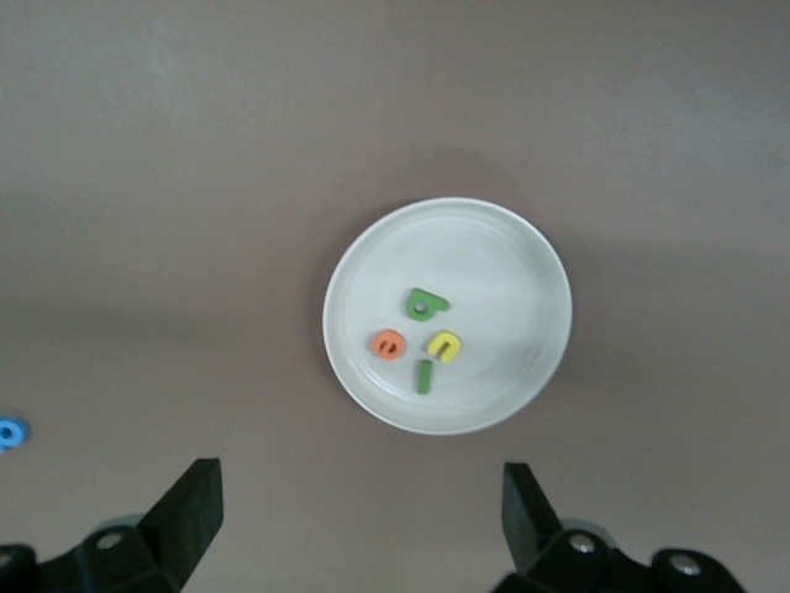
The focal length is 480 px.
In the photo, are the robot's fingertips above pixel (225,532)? Yep
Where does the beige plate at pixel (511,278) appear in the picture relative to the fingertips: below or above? Above
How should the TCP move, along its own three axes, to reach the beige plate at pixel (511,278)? Right 0.106 m; up 0.049 m; forward 0.235 m
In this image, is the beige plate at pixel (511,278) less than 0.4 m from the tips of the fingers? Yep
